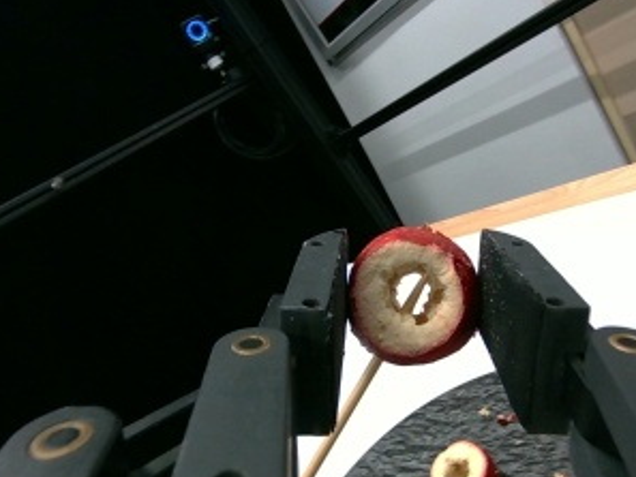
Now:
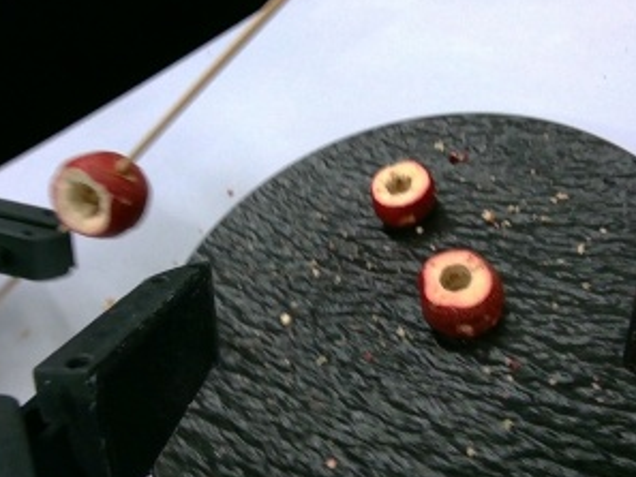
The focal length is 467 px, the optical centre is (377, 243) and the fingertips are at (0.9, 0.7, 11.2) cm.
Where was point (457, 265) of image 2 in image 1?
out of view
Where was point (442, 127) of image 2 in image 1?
[480, 389]
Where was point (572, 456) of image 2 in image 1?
out of view
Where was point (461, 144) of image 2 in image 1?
[505, 403]
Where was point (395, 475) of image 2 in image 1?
out of view
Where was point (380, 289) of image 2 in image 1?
out of view
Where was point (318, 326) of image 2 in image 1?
out of view
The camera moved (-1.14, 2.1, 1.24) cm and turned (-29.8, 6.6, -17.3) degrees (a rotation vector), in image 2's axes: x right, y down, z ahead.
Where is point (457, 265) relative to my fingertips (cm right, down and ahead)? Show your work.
In image 1: out of view, so can't triangulate
Estimated depth: about 16.3 cm
Right of the camera = (x - centre x) * depth / focal length = (457 - 377) * 16.3 / 467 = 2.8 cm
Down from the camera = (y - centre y) * depth / focal length = (265 - 243) * 16.3 / 467 = 0.8 cm
From the fingertips = (right, down, depth) - fingertips = (2.8, 0.8, 16.3) - (0.9, 0.7, 11.2) = (1.9, 0.1, 5.1) cm
Between the fingers? no
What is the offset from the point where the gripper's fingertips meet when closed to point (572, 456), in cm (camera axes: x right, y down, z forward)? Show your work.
In image 1: out of view, so can't triangulate
Estimated depth: about 12.5 cm
Right of the camera = (x - centre x) * depth / focal length = (572 - 377) * 12.5 / 467 = 5.2 cm
Down from the camera = (y - centre y) * depth / focal length = (456 - 243) * 12.5 / 467 = 5.7 cm
From the fingertips = (right, down, depth) - fingertips = (5.2, 5.7, 12.5) - (0.9, 0.7, 11.2) = (4.3, 5.0, 1.3) cm
Between the fingers? no
